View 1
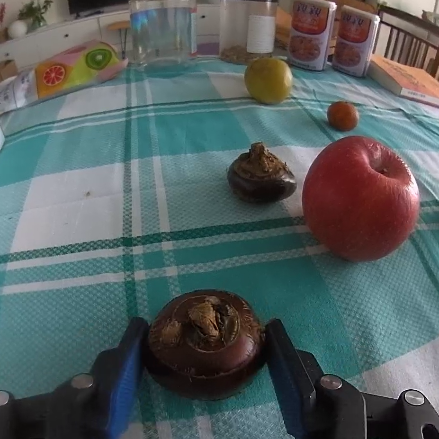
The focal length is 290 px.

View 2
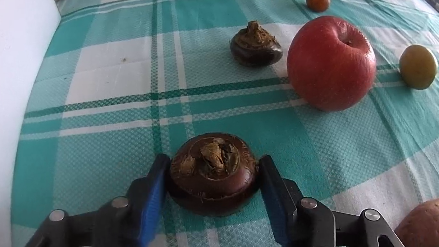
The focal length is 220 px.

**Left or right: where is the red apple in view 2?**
right

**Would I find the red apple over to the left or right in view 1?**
right

